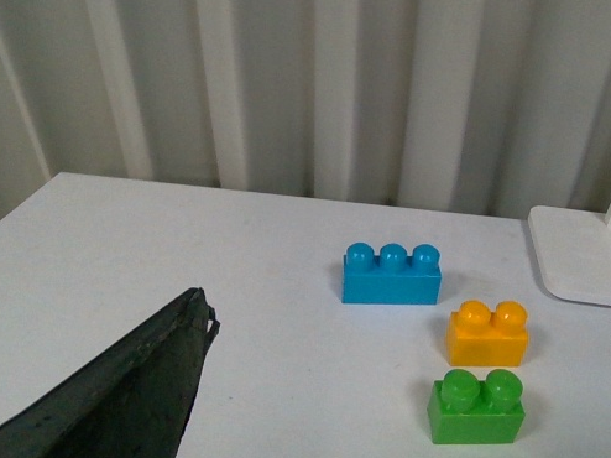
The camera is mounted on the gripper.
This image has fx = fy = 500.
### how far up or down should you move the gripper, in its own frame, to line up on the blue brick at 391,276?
Down 22.6 cm

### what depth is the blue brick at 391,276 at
Approximately 48.3 cm

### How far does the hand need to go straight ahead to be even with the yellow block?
Approximately 23.4 cm

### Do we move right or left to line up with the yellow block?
Right

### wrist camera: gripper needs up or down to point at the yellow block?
Down

